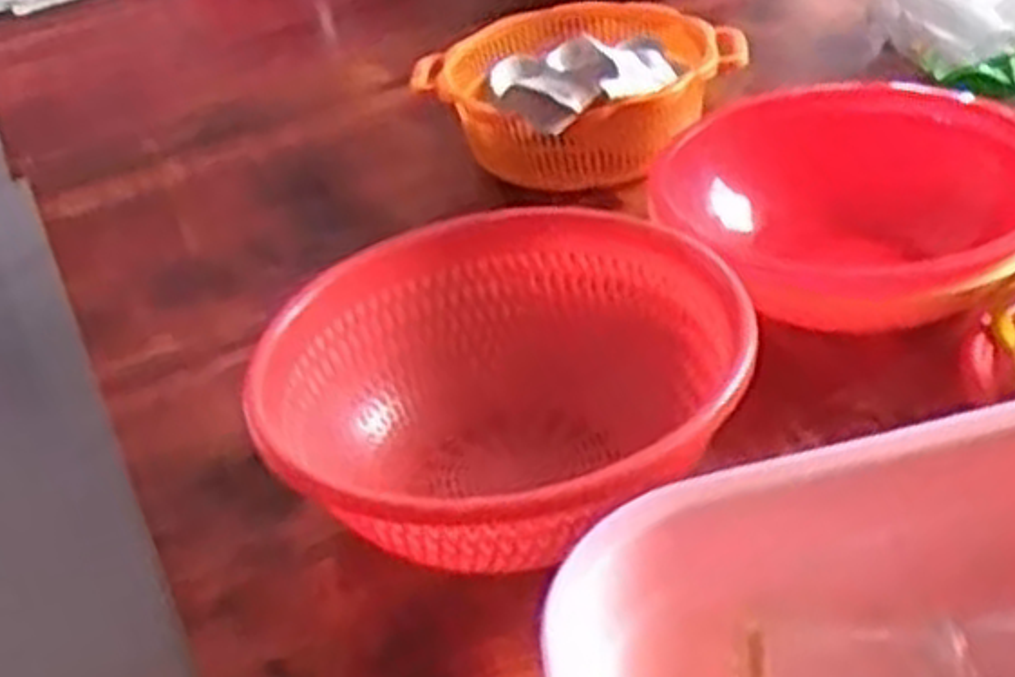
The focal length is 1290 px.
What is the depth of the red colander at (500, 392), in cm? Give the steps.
Edges: (242, 385), (749, 385)
True span: about 27.5 cm
Span in pixels = 749 - 242 = 507 px
Depth = focal length * true span / span in pixels = 1290 * 27.5 / 507 = 70.0 cm
